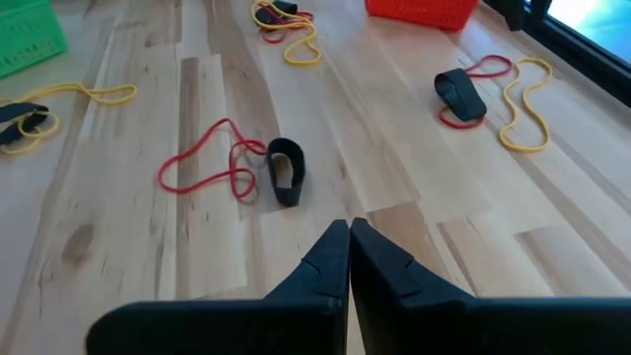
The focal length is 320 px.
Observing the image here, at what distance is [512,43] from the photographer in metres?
0.368

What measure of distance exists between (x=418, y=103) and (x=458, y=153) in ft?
0.226

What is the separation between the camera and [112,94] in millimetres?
322

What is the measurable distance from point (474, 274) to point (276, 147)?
165 millimetres

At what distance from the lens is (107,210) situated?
0.233m

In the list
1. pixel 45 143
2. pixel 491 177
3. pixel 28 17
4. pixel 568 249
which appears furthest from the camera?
pixel 28 17

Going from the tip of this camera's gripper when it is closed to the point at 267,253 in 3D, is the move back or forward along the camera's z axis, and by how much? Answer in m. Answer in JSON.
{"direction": "forward", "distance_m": 0.101}

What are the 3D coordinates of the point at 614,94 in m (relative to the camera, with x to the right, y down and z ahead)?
(0.281, -0.080, 0.304)

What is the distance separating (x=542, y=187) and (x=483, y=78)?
0.141m

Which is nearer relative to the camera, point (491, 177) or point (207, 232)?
point (207, 232)

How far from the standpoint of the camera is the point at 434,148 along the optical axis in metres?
0.267

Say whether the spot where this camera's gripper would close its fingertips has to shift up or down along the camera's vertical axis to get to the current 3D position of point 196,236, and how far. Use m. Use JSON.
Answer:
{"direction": "down", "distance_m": 0.022}

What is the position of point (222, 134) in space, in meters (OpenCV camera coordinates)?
(-0.087, -0.038, 0.281)

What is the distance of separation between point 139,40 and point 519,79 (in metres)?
0.437

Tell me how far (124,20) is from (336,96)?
0.327 meters

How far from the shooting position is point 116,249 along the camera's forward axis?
213mm

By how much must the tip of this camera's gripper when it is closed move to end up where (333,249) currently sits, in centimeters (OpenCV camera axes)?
(-0.8, -0.1, -3.1)

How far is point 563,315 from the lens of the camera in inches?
1.34

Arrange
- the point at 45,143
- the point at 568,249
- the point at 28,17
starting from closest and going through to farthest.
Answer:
the point at 568,249 < the point at 45,143 < the point at 28,17

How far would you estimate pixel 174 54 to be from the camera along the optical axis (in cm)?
36.6

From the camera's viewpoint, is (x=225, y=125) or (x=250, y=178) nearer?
(x=250, y=178)

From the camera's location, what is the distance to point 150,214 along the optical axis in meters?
0.230

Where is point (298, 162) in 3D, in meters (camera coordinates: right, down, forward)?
(-0.018, -0.012, 0.246)

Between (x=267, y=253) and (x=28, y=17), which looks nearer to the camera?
(x=267, y=253)

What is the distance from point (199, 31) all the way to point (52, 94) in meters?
0.175

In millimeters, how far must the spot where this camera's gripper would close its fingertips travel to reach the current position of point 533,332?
76

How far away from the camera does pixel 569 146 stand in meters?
0.265
